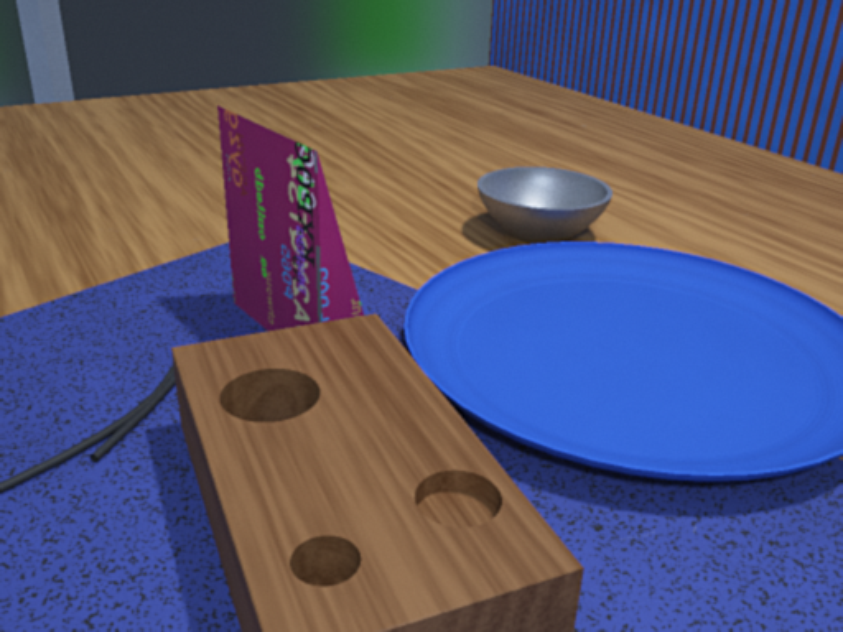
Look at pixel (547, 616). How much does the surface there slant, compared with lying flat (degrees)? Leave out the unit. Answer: 90
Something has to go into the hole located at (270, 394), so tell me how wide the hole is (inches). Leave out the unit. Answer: 1.6
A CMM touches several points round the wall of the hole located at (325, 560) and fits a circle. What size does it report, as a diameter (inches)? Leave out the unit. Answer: 0.9
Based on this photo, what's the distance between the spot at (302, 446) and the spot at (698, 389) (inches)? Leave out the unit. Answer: 8.5
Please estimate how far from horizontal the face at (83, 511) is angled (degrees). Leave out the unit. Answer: 0
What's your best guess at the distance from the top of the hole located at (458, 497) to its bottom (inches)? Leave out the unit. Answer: 0.4
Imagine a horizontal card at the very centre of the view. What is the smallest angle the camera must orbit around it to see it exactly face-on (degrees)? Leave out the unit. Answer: 63
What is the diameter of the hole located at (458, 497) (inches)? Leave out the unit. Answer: 1.2
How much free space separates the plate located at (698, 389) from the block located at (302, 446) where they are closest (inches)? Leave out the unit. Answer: 0.6
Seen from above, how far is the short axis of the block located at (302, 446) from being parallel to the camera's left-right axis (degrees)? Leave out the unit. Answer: 24
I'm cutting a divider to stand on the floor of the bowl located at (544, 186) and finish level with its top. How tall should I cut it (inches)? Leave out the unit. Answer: 1.3
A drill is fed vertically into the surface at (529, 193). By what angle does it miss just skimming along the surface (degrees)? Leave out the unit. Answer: 38
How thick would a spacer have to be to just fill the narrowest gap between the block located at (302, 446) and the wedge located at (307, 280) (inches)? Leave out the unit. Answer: 0.8
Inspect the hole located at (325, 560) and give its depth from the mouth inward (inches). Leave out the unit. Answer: 0.7
